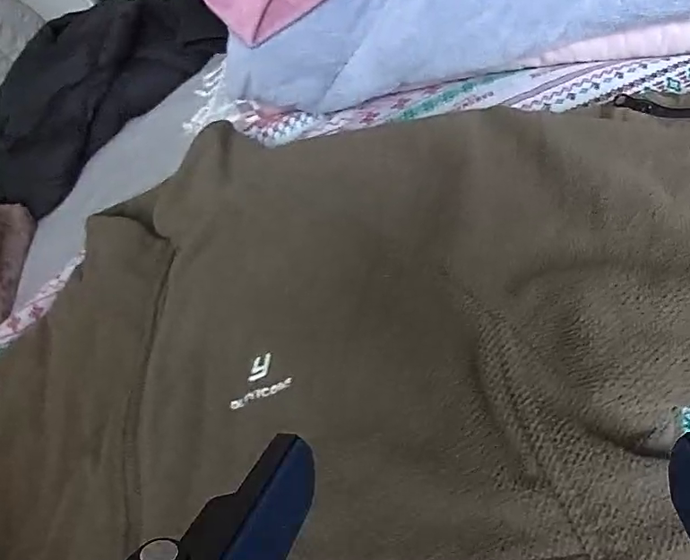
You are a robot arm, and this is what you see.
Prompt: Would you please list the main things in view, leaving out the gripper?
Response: There is an olive-brown garment, a black garment or cloth, light blue and pink fabrics, and a patterned cloth with a white fringe.

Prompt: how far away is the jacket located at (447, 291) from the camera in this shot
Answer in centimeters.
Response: ~27.1 cm

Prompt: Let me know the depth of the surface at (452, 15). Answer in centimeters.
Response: ~35.5 cm

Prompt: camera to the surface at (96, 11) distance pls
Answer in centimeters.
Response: ~74.5 cm

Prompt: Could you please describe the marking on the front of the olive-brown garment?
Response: It has a small white logo resembling a letter "y" with a line of white lettering beneath it.

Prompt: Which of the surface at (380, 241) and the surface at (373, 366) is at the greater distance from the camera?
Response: the surface at (380, 241)

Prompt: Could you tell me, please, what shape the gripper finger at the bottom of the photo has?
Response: It is long and narrow with a blunt, angled tip.

